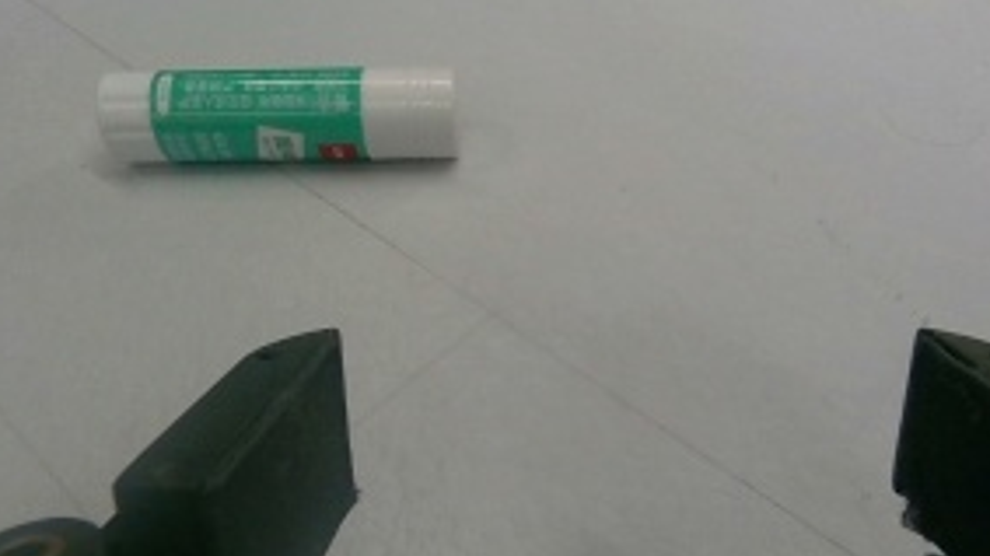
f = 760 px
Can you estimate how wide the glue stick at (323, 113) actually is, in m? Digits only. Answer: 0.023
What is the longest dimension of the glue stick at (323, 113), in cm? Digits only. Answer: 9.5
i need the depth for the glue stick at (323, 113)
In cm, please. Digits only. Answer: 20.7
